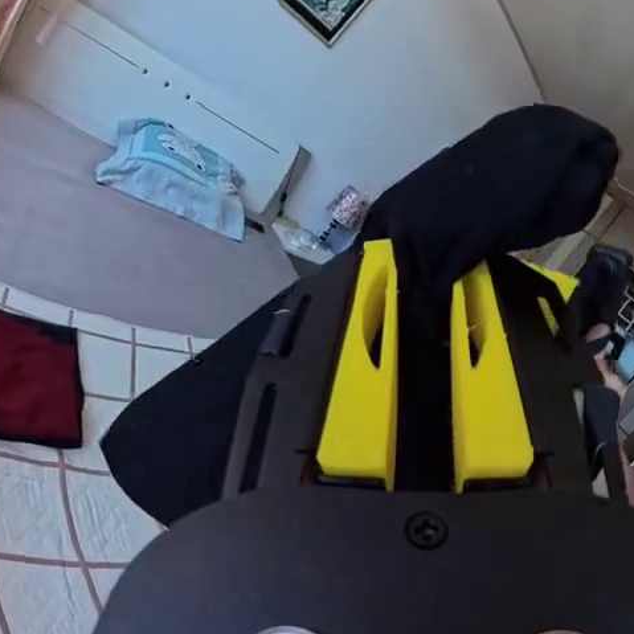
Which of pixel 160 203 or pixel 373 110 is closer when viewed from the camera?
pixel 160 203

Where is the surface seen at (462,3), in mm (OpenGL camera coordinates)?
(1064, 2541, -2124)

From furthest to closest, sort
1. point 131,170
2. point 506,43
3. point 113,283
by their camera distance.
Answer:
point 506,43
point 131,170
point 113,283

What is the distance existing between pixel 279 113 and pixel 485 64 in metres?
2.03

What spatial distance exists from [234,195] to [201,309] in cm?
109.1

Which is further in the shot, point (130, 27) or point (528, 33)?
point (528, 33)

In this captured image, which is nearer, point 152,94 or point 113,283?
point 113,283

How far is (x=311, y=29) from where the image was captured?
2003 mm

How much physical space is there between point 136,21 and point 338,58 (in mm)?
1391

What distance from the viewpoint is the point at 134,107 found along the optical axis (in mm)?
1889

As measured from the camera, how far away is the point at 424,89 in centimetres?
261.4

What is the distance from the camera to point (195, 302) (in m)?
1.49

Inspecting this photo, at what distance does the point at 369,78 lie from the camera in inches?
94.62

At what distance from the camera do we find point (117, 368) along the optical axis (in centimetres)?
100.4

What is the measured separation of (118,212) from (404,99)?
2.34 metres

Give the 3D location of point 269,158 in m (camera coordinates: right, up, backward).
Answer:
(-0.380, 1.111, -2.517)

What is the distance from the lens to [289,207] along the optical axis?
2.93 meters

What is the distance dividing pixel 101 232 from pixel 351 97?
2.04 meters

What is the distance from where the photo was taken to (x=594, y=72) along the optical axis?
6.724ft

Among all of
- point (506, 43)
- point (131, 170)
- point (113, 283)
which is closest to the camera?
point (113, 283)

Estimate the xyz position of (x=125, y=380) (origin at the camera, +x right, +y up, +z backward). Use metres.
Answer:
(-0.538, -0.189, -0.994)

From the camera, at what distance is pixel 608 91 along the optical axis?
213.7cm

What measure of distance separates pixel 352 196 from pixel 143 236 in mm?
1824
